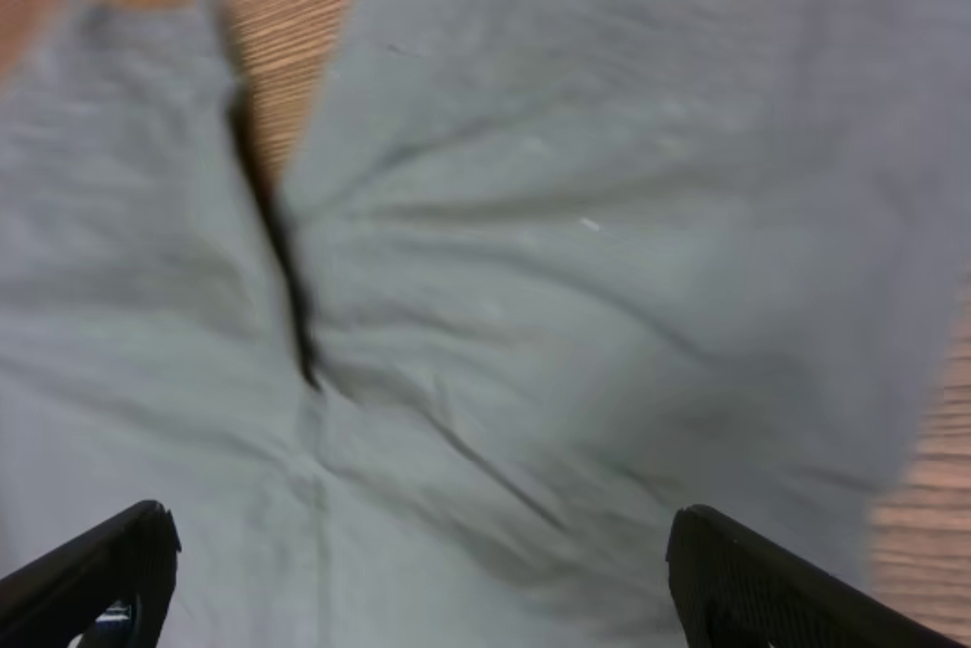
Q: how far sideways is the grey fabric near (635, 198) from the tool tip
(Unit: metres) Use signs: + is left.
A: -0.095
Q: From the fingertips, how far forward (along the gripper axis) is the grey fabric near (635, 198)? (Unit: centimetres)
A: 18.9
